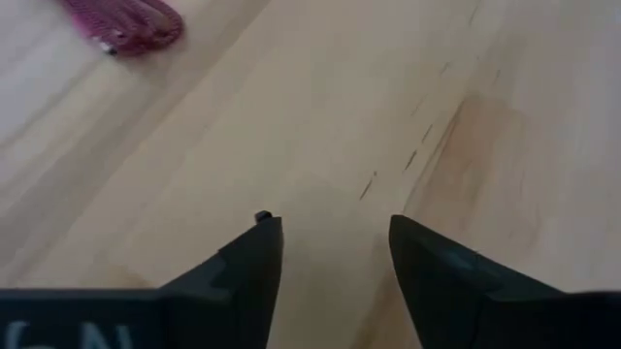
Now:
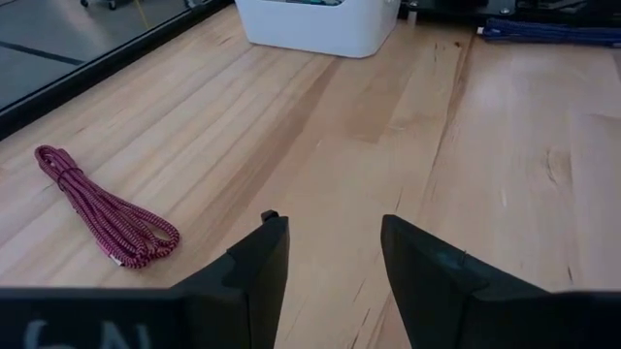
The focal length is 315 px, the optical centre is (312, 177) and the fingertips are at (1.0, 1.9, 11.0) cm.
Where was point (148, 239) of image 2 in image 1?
[144, 23]
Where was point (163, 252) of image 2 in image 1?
[161, 42]
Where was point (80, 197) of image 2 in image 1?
out of view
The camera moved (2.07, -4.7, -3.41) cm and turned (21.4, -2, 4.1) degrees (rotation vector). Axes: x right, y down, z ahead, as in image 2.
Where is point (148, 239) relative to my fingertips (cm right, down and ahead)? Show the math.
Match in image 1: (144, 23)
Lens distortion: small
Without the rotation = (144, 23) rotated by (-21.4, 2, -4.1) degrees = (167, 163)
Disparity in y = 163 - 239 = -76 px
Pixels from centre = 163 - 177 = -14 px
Depth = (focal length * move down - pixels from centre * move ahead) / disparity = (315 * (-4.7) - (-14) * (-3.41)) / (-76) = (-1480.5 - 47.74) / (-76) = -1528.24 / (-76) = 20.1 cm
Right of the camera = (x - centre x) * depth / focal length = (148 - 312) * 20.1 / 315 = -10.5 cm
Down from the camera = (y - centre y) * depth / focal length = (239 - 177) * 20.1 / 315 = 4.0 cm
Offset = (right, down, depth) - fingertips = (-10.5, 4.0, 20.1) - (1.0, 1.9, 11.0) = (-11.5, 2.1, 9.1) cm
Between the fingers? no
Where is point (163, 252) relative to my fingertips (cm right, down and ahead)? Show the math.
Match in image 1: (161, 42)
Lens distortion: small
Without the rotation = (161, 42) rotated by (-21.4, 2, -4.1) degrees = (181, 178)
Disparity in y = 178 - 252 = -74 px
Pixels from centre = 178 - 177 = 1 px
Depth = (focal length * move down - pixels from centre * move ahead) / disparity = (315 * (-4.7) - 1 * (-3.41)) / (-74) = (-1480.5 - (-3.41)) / (-74) = -1477.09 / (-74) = 20.0 cm
Right of the camera = (x - centre x) * depth / focal length = (163 - 312) * 20.0 / 315 = -9.5 cm
Down from the camera = (y - centre y) * depth / focal length = (252 - 177) * 20.0 / 315 = 4.8 cm
Offset = (right, down, depth) - fingertips = (-9.5, 4.8, 20.0) - (1.0, 1.9, 11.0) = (-10.5, 2.9, 9.0) cm
Between the fingers? no
